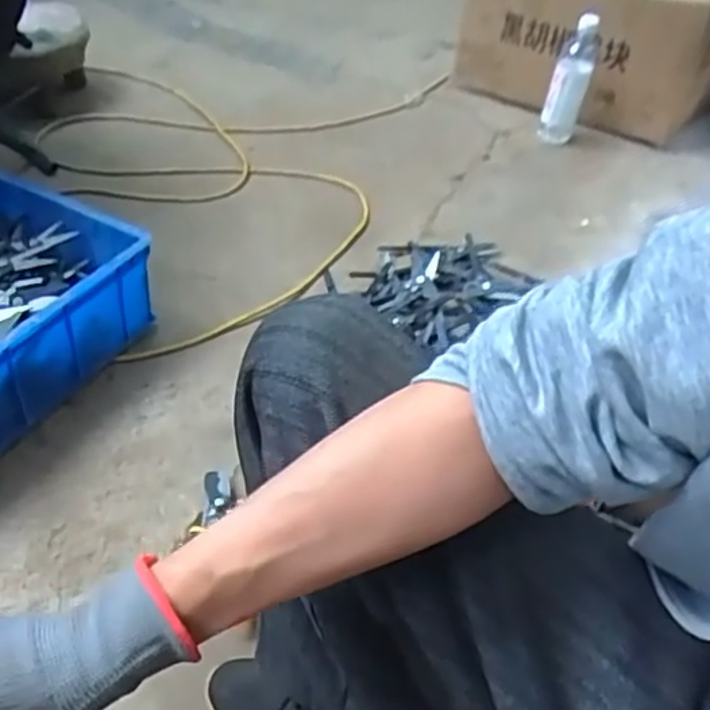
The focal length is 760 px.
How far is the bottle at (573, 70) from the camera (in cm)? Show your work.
Endpoints: (593, 12), (550, 143)
True span: about 25.2 cm
Apparent span = sqrt((593 - 550)^2 + (143 - 12)^2) = 138 px
Distance = focal length * true span / apparent span = 760 * 25.2 / 138 = 138.8 cm
